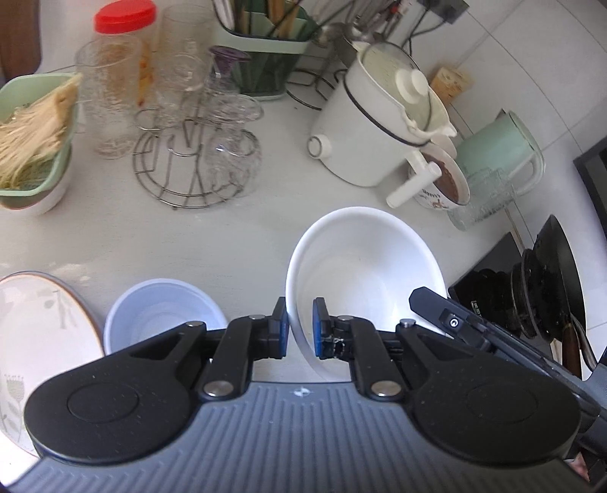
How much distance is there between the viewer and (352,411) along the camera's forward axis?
0.175 feet

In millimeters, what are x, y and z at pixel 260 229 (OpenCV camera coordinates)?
(-57, -13, 374)

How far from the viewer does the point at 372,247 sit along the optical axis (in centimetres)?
19.8

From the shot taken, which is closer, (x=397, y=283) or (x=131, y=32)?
(x=397, y=283)

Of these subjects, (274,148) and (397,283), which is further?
(274,148)

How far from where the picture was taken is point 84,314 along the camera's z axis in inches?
7.92

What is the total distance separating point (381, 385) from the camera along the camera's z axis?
61 millimetres

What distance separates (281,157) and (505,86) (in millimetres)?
812

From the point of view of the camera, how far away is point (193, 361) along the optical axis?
0.252ft

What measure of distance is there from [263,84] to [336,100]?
0.468 ft

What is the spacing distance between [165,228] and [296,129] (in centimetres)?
29.2

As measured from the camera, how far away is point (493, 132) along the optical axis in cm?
54.8

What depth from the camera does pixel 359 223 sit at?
0.597ft

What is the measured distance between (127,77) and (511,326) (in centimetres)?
83.6

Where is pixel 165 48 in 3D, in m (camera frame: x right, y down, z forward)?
(-0.187, -0.257, 0.286)

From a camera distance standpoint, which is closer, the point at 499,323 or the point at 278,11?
the point at 278,11

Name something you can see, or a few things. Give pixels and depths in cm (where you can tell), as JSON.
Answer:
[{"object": "white counter", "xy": [247, 235], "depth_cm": 36.2}, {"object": "large white bowl", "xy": [364, 273], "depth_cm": 20.5}, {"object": "black stove", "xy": [491, 297], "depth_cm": 52.8}, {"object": "red-lidded jar", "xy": [126, 18]}, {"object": "smaller pale blue bowl", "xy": [159, 315], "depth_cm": 27.4}, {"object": "glass rack", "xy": [197, 159]}]

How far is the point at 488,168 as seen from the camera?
53.1 centimetres
